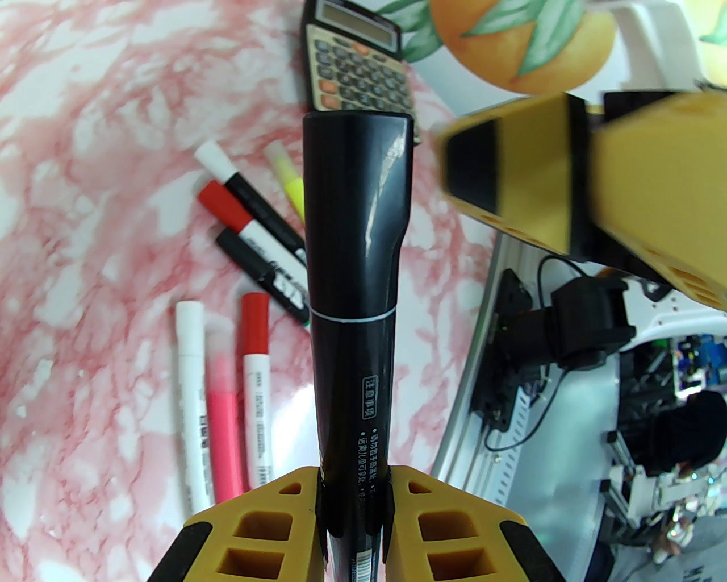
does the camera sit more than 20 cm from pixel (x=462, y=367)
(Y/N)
Y
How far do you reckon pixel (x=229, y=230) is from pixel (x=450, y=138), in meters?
Looks like 0.173 m.
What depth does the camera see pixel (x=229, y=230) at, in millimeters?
Pixel (x=229, y=230) sits about 231 mm away.
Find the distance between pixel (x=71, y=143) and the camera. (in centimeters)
About 18.0 cm.
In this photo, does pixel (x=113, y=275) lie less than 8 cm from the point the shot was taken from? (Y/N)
N
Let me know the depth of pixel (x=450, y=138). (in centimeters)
9.1 cm from the camera.
